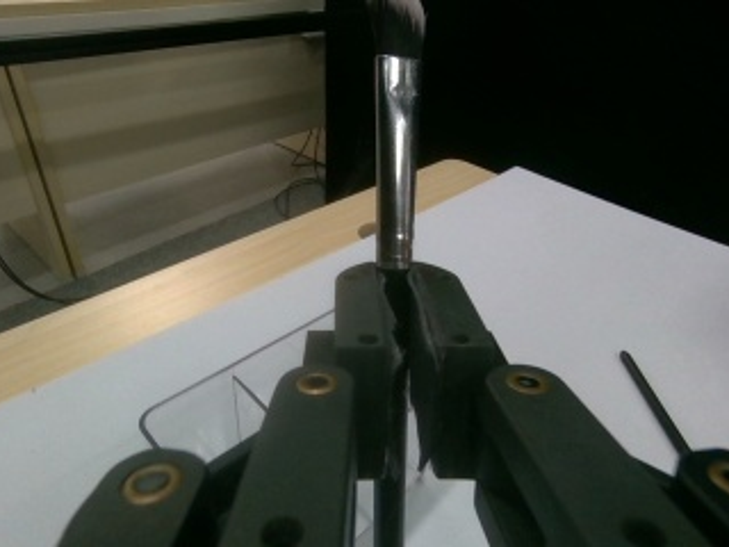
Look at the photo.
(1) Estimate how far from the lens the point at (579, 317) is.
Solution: 16.5 inches or so.
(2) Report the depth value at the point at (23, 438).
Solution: 11.0 inches or so.
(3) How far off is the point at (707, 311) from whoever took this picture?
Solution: Looks like 17.4 inches.
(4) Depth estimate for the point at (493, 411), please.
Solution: Maybe 2.7 inches.
